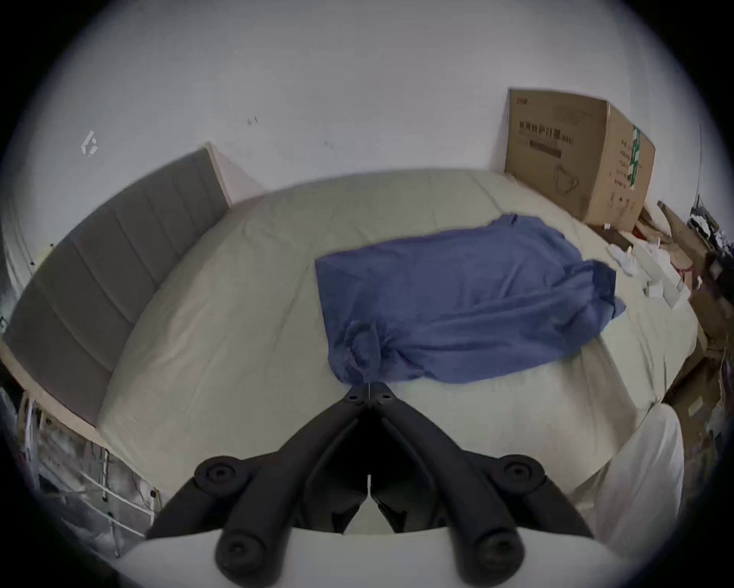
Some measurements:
What is the depth separation between the point at 188,276 and the point at 206,165, the farther of the two? About 0.228 meters
What is the depth separation between the point at 554,350 and the point at 535,285, the farther of the two? About 0.090 meters
What is the depth separation between the point at 303,241 and the point at 403,116, the farther of the two? About 0.250 meters
Tell me the distance between the camera and the point at 253,334. About 0.320 meters
Taking depth into account, what's the distance between the point at 535,285 and the point at 206,165? About 1.278 meters
